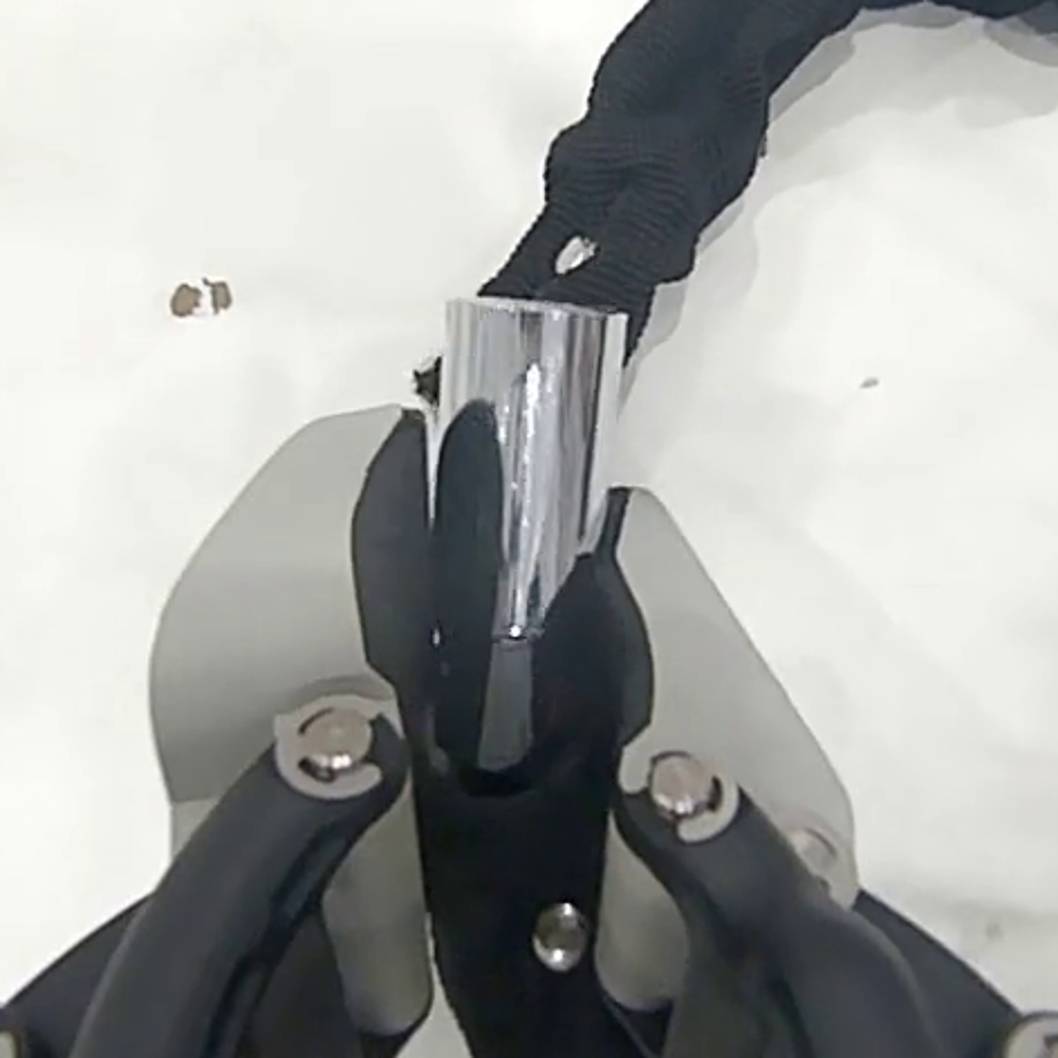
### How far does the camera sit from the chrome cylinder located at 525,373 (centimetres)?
11.4 cm or so.

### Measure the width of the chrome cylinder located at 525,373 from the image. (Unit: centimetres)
That'd be about 1.7 cm.

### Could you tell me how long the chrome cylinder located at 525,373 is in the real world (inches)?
Maybe 1.9 in.

